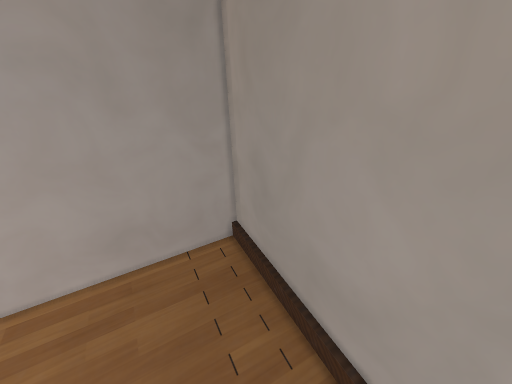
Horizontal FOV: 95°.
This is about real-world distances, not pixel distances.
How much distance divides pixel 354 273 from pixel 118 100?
1.155m

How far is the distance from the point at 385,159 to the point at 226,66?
3.090 feet

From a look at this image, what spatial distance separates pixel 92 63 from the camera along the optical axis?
93.2cm

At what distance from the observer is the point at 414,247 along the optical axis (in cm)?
53.8

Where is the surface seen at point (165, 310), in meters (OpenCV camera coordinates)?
(-0.462, 0.604, 1.200)

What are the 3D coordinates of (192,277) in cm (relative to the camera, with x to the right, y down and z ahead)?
(-37.2, 50.1, 137.7)

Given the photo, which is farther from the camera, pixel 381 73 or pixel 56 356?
pixel 56 356

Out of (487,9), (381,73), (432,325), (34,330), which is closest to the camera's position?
(487,9)

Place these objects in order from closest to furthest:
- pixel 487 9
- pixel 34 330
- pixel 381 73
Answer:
pixel 487 9 → pixel 381 73 → pixel 34 330

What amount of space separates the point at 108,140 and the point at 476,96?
4.074 ft

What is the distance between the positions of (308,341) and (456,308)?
72.8cm

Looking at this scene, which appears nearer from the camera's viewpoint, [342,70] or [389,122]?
[389,122]

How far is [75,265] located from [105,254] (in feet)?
0.468

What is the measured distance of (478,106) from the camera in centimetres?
38.0

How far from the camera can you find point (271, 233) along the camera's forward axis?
1201 mm

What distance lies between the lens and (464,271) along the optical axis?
0.460 meters

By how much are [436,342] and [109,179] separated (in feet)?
4.415

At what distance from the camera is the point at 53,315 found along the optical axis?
46.74 inches

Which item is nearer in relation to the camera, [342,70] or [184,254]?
[342,70]

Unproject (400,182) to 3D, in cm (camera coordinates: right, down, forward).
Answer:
(32.5, -2.1, 52.8)

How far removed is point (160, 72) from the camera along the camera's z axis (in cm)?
105.5

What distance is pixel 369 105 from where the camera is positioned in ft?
1.795

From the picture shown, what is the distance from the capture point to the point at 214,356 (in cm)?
101.1
